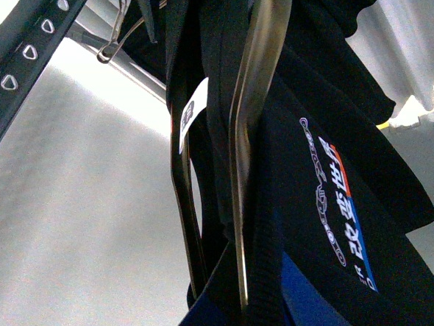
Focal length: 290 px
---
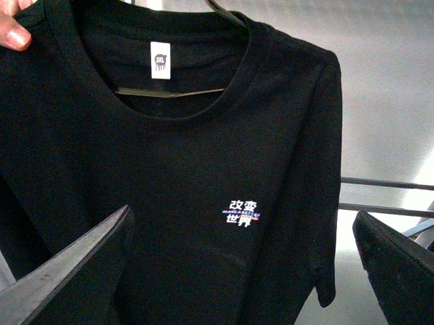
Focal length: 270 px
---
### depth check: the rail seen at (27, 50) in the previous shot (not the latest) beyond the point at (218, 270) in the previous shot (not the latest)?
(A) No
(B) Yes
(B)

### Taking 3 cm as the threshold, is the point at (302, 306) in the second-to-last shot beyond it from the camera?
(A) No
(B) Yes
(B)

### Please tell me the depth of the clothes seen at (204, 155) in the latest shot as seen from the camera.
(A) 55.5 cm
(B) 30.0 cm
(B)

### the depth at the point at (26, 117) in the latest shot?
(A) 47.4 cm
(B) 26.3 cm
(B)

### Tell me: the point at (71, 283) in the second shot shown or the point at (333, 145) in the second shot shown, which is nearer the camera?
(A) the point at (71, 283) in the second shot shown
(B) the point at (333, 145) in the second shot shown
(A)

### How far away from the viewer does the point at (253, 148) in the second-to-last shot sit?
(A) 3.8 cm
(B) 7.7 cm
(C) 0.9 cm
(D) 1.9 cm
(B)

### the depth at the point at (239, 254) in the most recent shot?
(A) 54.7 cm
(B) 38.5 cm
(B)

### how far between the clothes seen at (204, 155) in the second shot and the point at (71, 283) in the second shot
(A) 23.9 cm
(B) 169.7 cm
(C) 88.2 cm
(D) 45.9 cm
(A)

